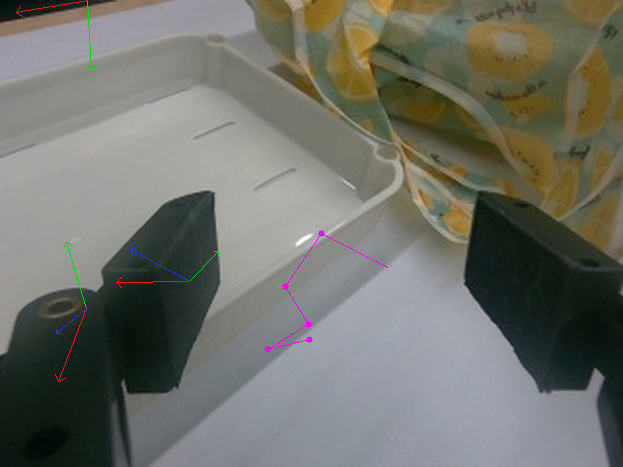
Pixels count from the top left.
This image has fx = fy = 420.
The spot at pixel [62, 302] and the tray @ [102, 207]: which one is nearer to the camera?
the spot at pixel [62, 302]

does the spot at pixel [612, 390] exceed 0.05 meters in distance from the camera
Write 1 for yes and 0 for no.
1

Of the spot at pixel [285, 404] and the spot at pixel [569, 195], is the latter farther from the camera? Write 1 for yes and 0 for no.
1

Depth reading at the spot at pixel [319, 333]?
~0.210 meters

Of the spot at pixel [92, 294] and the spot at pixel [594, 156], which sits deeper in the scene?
the spot at pixel [594, 156]

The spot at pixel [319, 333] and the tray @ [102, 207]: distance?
~0.144 meters

